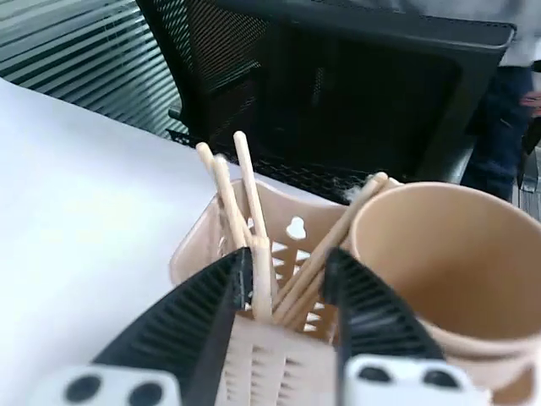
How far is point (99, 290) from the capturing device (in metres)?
0.34

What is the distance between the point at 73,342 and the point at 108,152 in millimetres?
236

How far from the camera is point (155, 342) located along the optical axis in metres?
0.09

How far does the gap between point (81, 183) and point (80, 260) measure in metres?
0.11

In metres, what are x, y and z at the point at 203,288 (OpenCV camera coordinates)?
(-0.017, 0.025, 0.107)

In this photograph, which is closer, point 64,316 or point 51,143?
point 64,316

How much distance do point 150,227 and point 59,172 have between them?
14.4 cm

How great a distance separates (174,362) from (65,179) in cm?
41.8

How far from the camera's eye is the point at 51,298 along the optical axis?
33.8 centimetres

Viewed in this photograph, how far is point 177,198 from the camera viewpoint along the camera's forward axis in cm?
42.3

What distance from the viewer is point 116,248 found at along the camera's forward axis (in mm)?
375

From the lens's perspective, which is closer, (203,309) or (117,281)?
(203,309)

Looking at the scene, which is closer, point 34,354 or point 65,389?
point 65,389

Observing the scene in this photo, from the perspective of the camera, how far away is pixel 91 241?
0.38 meters

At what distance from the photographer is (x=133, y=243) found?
1.243 feet

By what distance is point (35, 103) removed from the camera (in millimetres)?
531

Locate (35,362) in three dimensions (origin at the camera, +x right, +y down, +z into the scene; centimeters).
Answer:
(-17.8, 12.8, 29.8)
